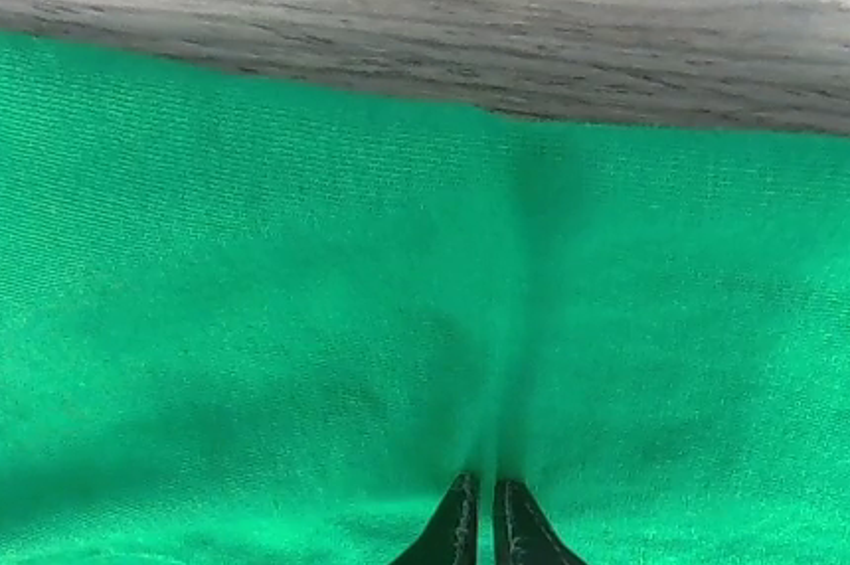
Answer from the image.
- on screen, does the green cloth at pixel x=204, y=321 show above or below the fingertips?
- The green cloth at pixel x=204, y=321 appears above the fingertips in the 2D image.
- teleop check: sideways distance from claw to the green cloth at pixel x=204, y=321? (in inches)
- The side-to-side move that centers the gripper on the green cloth is 2.0 inches to the left.
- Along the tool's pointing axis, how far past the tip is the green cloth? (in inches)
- The gripper's remaining advance to be level with the green cloth is 0.6 inches.
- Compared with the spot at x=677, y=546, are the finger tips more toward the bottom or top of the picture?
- The finger tips are closer to the top edge than the spot at x=677, y=546.
